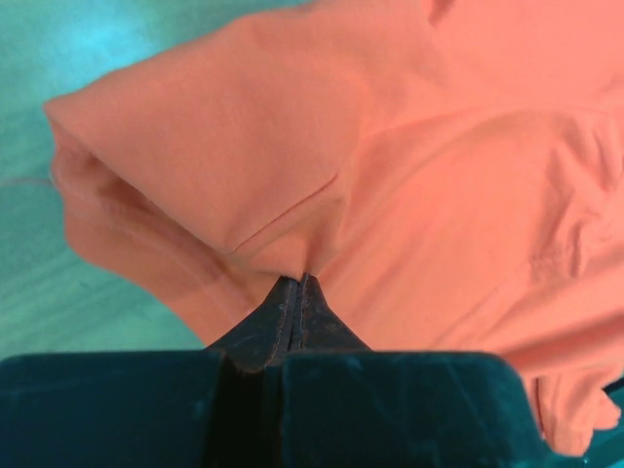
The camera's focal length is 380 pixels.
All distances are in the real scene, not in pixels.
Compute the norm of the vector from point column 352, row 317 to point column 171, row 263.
91 mm.

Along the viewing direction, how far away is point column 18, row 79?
123 mm.

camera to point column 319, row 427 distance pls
30 mm.

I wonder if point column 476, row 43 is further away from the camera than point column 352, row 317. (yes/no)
No.

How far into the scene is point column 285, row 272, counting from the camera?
158 mm.

